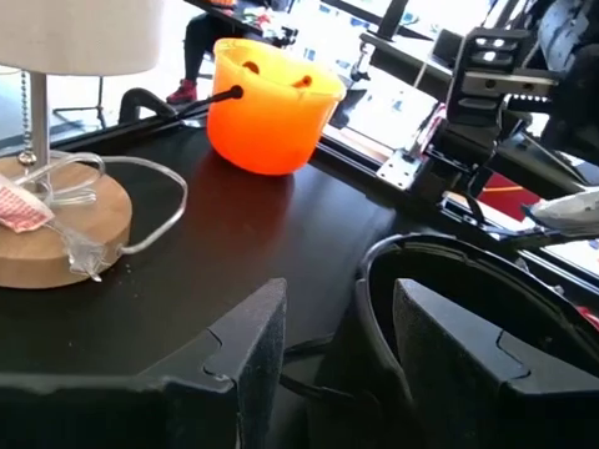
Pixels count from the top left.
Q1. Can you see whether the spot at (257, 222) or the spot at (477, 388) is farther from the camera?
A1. spot at (257, 222)

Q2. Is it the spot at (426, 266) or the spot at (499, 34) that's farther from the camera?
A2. spot at (426, 266)

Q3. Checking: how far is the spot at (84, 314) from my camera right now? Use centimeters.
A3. 28.9

